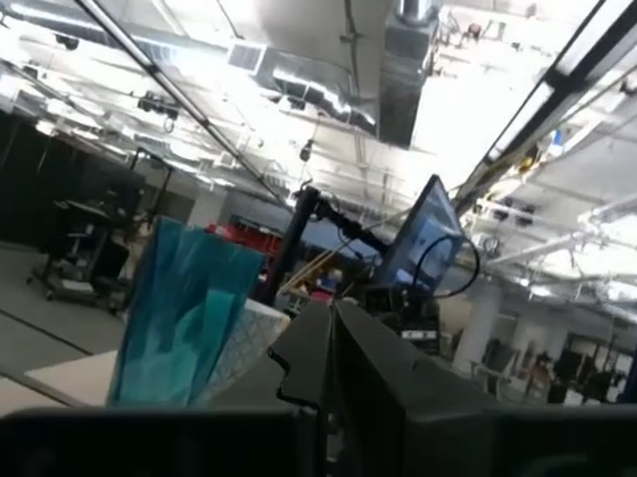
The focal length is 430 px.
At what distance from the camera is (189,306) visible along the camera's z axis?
11.50 inches

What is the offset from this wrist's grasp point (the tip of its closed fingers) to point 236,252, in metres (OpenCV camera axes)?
(-0.062, -0.010, 0.195)

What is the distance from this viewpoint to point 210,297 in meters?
0.29

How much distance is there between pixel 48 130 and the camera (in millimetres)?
4518

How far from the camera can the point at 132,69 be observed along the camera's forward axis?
4.51 metres

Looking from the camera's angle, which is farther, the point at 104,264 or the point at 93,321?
the point at 104,264

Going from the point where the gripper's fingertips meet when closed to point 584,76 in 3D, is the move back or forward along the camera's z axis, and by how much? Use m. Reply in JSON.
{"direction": "forward", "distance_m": 2.425}

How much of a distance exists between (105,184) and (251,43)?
7.661 feet

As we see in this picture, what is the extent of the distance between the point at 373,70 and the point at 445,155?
131.4 cm

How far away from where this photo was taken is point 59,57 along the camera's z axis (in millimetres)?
4349

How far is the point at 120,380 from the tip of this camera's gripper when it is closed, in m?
0.25

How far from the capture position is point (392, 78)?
10.892ft

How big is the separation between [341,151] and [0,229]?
3.68m

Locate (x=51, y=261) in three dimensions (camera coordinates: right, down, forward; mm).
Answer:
(-2762, 240, 4250)

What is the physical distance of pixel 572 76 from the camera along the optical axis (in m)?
2.58

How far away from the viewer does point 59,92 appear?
173.20 inches

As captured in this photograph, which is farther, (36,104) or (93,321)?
(36,104)

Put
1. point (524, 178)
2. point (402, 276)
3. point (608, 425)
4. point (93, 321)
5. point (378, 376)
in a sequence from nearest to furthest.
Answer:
point (608, 425)
point (378, 376)
point (402, 276)
point (93, 321)
point (524, 178)

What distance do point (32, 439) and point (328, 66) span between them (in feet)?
12.96

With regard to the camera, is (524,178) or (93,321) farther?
(524,178)

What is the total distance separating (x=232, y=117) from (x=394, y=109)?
193.2 centimetres

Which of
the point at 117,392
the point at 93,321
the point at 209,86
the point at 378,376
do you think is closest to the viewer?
the point at 378,376

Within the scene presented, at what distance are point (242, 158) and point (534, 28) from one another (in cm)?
304.3

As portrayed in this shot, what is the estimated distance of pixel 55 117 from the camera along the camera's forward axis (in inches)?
178.18

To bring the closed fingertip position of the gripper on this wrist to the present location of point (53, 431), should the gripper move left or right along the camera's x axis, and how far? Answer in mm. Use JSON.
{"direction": "left", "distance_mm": 25}

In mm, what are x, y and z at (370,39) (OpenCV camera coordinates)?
(375, -1449, 3151)

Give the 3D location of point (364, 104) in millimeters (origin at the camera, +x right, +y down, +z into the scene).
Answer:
(400, -1195, 3857)
